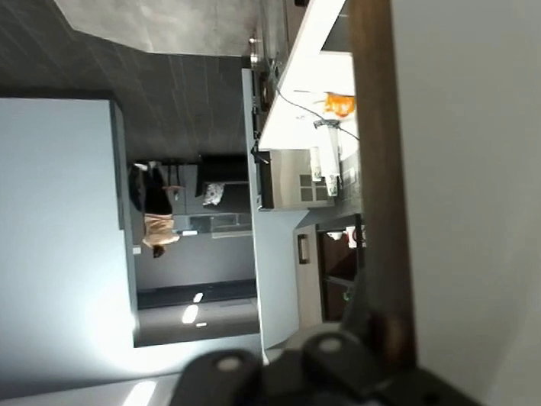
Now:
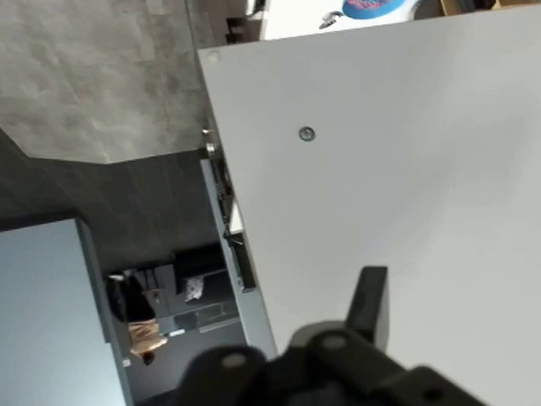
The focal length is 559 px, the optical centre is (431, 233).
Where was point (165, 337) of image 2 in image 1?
[177, 235]
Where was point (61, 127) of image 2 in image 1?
[109, 5]
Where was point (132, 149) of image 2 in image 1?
[176, 43]
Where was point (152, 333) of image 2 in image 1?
[166, 229]
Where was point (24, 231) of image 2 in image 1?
[58, 103]
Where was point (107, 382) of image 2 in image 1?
[115, 268]
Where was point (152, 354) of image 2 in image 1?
[162, 248]
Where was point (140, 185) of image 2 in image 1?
[179, 80]
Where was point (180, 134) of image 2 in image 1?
[227, 38]
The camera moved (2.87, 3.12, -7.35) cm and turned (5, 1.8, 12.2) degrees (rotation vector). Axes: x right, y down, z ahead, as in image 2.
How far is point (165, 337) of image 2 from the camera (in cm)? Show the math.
In image 1: (177, 235)
Lens distortion: small
Without the rotation = (177, 235) rotated by (-5, -1.8, -12.2) degrees = (165, 341)
Parallax in y = 341 - 337 = 4 px, too small to triangulate
Depth ≈ 676.9 cm
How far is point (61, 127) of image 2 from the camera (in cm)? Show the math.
In image 1: (109, 5)
Lens distortion: small
Without the rotation = (109, 5) rotated by (-5, -1.8, -12.2) degrees = (58, 129)
Parallax in x = 58 - 61 = -3 px, too small to triangulate
Depth ≈ 359.3 cm
